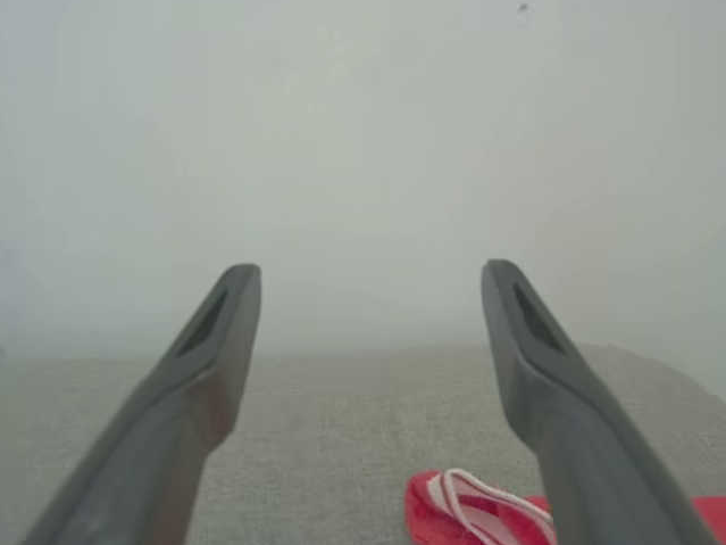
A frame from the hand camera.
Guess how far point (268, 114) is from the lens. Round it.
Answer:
42 cm.
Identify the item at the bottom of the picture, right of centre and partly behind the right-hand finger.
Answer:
It is a red piece of fabric with white trim or cord, possibly a garment.
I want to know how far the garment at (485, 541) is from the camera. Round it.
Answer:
19 cm.
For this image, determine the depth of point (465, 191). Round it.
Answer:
45 cm.
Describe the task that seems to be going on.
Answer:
The open gripper seems to be getting ready to pick up or handle a fabric item.
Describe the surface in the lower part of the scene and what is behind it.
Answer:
It is a grey, fabric-like surface with a plain pale wall behind it.
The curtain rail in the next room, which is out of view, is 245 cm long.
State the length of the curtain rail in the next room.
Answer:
The curtain rail in the next room is 245 cm long.
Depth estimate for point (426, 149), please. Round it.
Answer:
43 cm.
